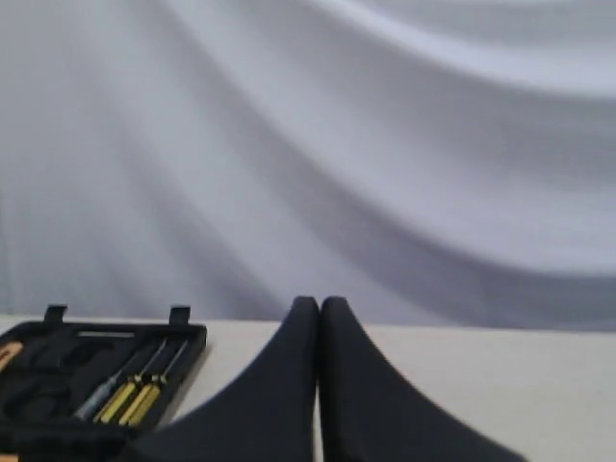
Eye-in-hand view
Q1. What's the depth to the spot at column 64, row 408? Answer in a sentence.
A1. Looking through the camera, the spot at column 64, row 408 is about 48.8 centimeters away.

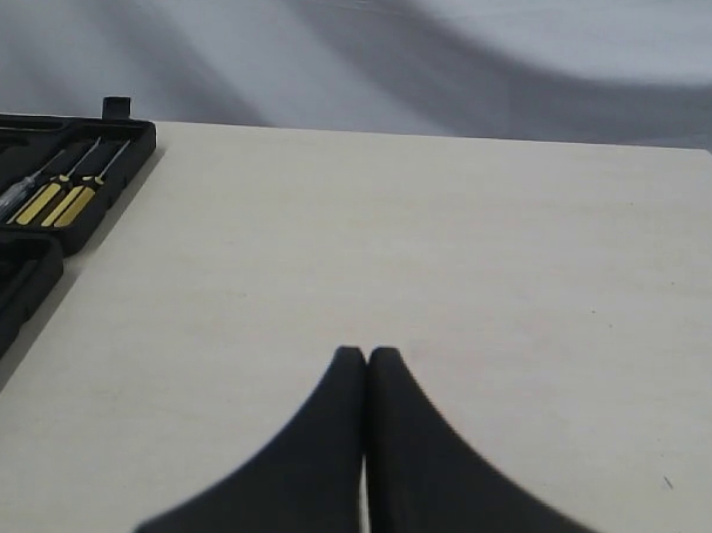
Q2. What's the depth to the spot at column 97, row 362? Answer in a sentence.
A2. Looking through the camera, the spot at column 97, row 362 is about 36.1 centimeters away.

